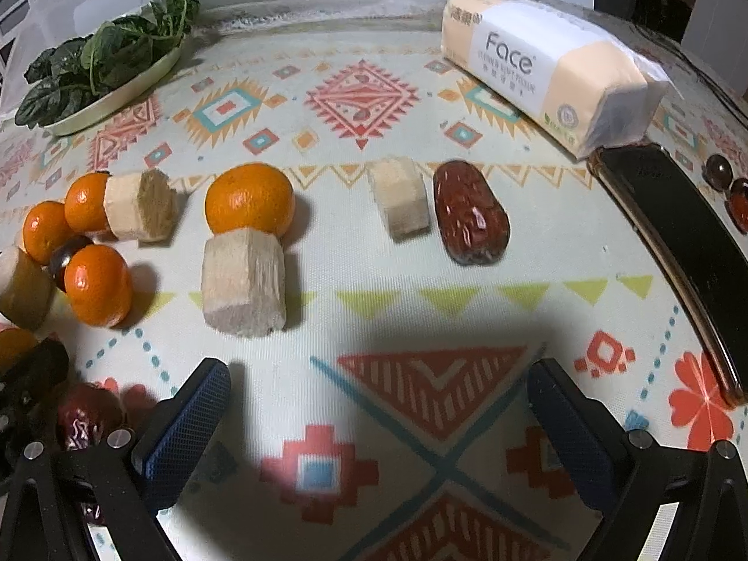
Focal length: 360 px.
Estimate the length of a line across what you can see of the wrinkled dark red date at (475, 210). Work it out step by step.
Physical size ~ 2.5 cm
Opposite edges: (437, 220), (500, 204)
Size in pixels = sqrt((500 - 437)**2 + (220 - 204)**2) = 65 px
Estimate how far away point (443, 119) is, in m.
0.197
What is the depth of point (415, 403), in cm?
11.0
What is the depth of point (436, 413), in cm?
10.7
